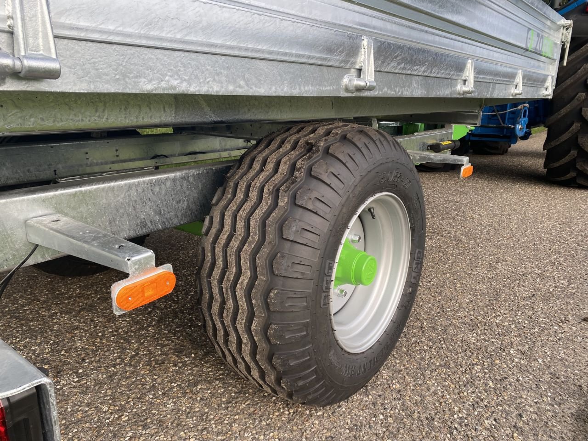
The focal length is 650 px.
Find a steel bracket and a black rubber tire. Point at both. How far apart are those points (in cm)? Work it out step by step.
Steel bracket: at (94, 248), depth ~ 130.1 cm
Black rubber tire: at (299, 256), depth ~ 155.2 cm
Difference across the image ~ 41.1 cm
Depth difference = 155.2 - 130.1 = 25.1 cm
Total distance = sqrt(difference across the image**2 + depth difference**2) = sqrt(41.1**2 + 25.1**2) = 48.2 cm
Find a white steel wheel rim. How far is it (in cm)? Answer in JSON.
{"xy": [388, 279], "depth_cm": 205.5}
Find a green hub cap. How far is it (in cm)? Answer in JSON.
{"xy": [354, 267], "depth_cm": 184.2}
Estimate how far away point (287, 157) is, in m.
1.648
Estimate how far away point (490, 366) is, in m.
2.055
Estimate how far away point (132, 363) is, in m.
1.992
